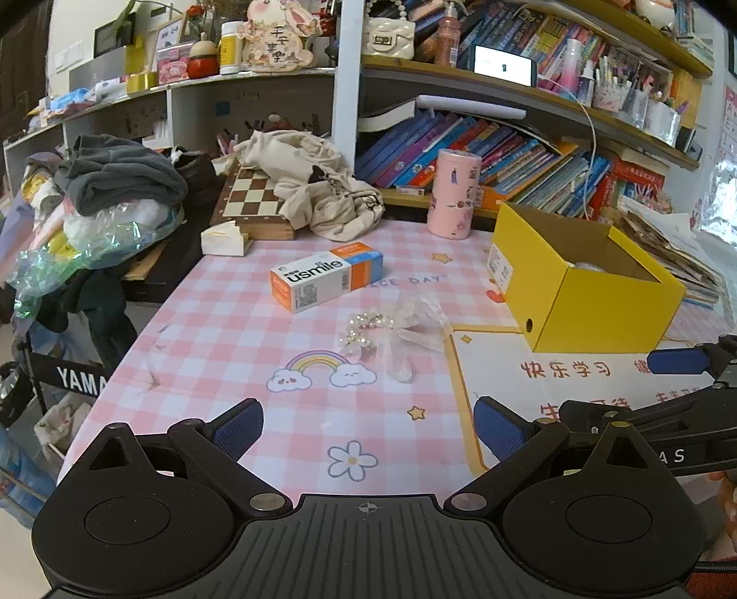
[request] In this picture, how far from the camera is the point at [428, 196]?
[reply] 0.719 m
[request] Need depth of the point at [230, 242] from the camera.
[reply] 0.516 m
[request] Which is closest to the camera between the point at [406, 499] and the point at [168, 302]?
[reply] the point at [406, 499]
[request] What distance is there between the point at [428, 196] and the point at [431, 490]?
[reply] 0.628 m
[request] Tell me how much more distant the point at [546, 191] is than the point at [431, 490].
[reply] 0.481 m
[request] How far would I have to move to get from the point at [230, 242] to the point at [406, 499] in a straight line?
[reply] 0.536 m
